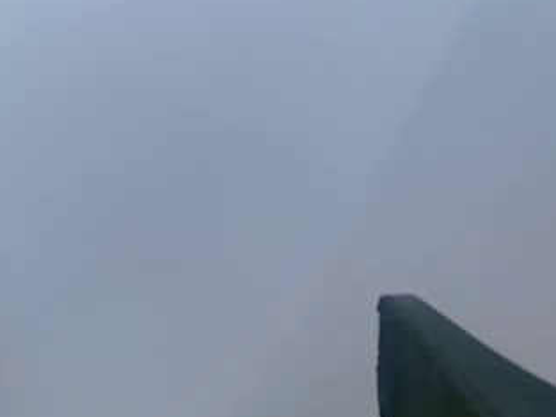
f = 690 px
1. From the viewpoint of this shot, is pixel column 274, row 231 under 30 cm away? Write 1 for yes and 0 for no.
0
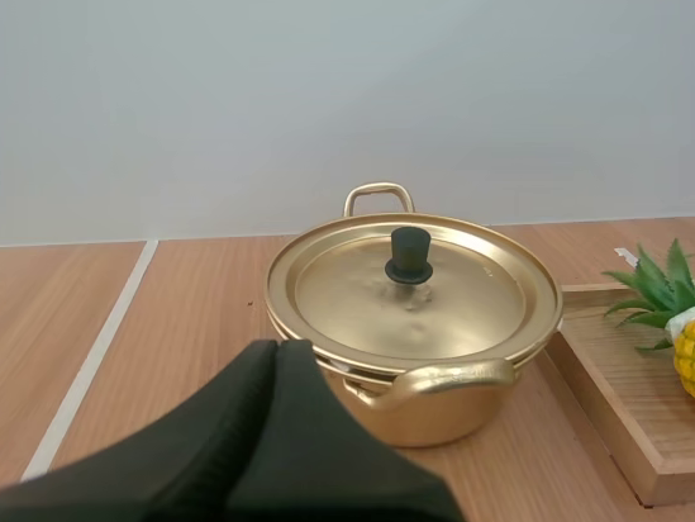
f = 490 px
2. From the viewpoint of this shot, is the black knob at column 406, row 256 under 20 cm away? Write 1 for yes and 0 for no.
0
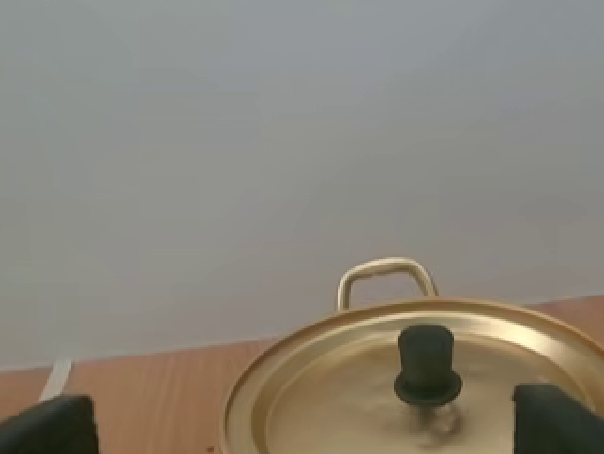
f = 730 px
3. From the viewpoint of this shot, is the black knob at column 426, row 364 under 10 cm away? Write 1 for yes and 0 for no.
0
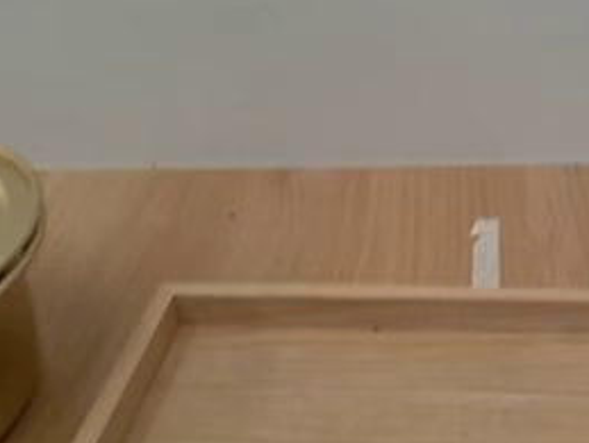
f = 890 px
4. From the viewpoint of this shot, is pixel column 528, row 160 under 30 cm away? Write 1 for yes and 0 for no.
0
